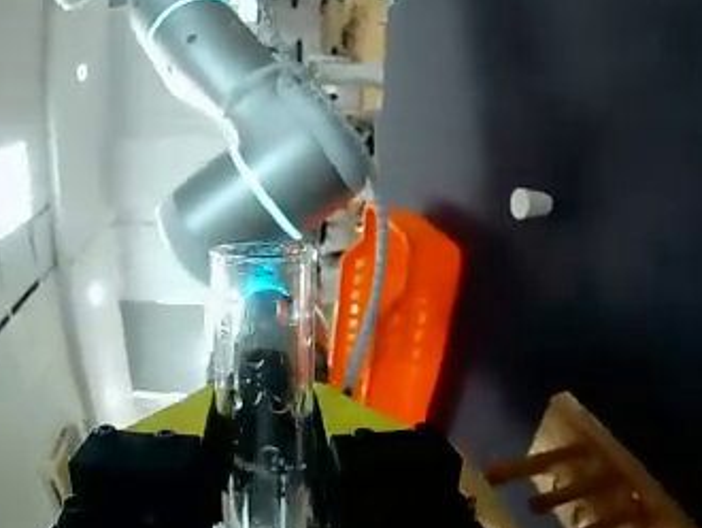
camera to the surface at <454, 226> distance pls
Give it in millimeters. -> It's about 460 millimeters away.
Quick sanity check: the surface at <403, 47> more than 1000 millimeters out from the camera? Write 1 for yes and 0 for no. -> 0
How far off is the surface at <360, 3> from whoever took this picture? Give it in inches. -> It's roughly 127.7 inches from the lens.
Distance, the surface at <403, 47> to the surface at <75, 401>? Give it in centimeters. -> My estimate is 454.3 centimeters.
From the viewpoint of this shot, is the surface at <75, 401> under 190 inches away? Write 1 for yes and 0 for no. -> 1
